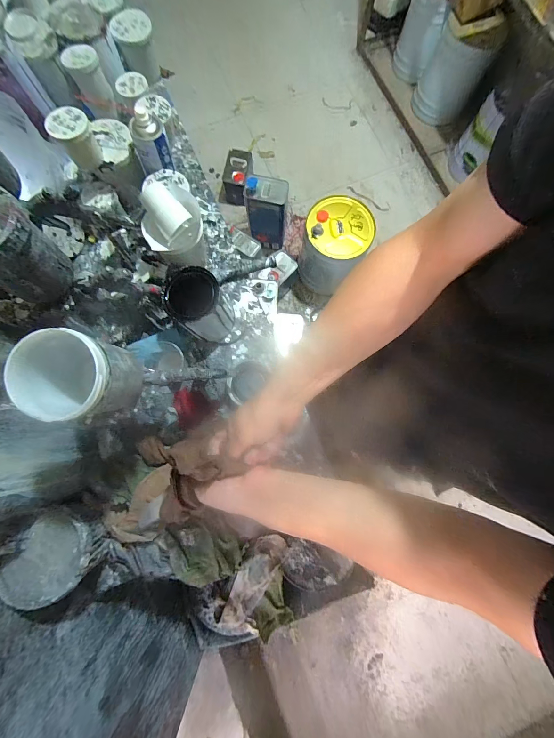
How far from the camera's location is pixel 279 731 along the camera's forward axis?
115.0cm

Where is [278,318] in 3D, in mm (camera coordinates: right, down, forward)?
(7, -214, 1295)

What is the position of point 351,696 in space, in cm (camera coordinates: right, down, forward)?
(29.0, 128.2, 119.9)

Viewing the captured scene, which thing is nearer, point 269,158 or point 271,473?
point 271,473

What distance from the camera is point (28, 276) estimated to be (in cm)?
37.6

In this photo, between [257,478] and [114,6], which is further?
[114,6]

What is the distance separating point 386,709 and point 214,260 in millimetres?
1739

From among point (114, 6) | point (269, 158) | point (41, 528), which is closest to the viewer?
point (41, 528)

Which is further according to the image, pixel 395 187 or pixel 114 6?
pixel 395 187

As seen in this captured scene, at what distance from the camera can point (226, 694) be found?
1071mm

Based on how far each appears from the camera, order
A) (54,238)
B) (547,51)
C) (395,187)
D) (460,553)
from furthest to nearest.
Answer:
(395,187) → (547,51) → (54,238) → (460,553)

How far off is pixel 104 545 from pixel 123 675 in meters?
0.323

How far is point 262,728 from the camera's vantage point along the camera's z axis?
43.24 inches

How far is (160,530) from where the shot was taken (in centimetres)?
52.5

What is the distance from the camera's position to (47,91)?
0.703 metres

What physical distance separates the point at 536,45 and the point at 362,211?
2.503 feet

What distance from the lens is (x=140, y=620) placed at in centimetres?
72.8

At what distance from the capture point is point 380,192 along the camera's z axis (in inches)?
59.02

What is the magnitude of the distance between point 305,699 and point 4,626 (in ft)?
4.199

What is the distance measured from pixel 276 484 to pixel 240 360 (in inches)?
12.72

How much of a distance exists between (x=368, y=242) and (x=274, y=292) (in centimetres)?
42.0

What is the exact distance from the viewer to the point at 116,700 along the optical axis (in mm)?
569

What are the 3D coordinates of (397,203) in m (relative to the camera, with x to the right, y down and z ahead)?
(0.602, -0.828, 1.533)
